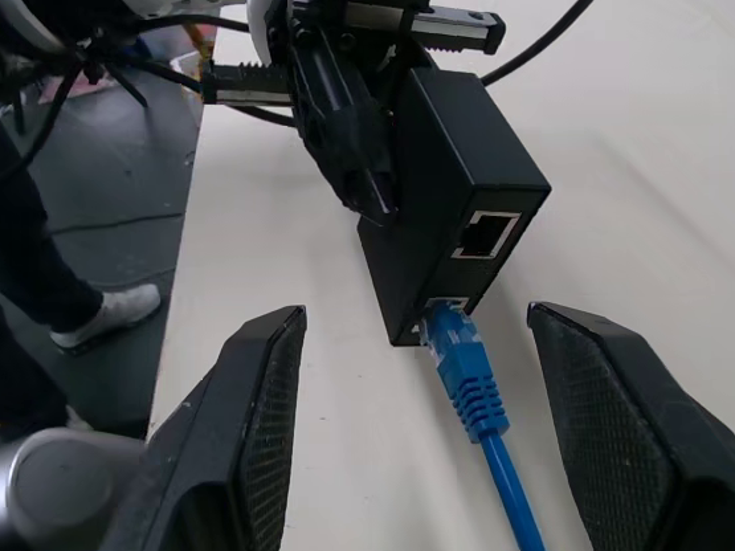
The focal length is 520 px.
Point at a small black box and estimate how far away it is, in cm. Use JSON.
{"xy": [473, 188], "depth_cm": 11.6}
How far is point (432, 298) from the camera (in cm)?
14.6
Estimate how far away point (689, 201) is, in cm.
25.2
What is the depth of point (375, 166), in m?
0.145
